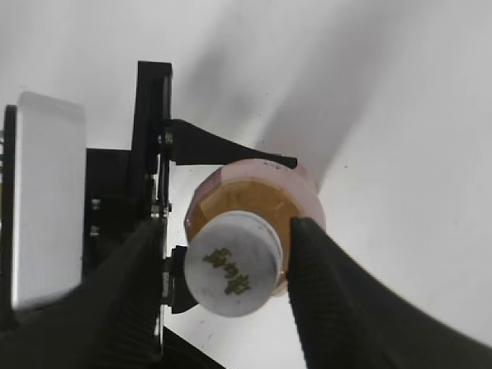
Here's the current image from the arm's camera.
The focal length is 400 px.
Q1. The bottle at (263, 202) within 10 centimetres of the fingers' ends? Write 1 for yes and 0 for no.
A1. 1

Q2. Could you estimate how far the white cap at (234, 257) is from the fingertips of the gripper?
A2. Approximately 0.7 centimetres

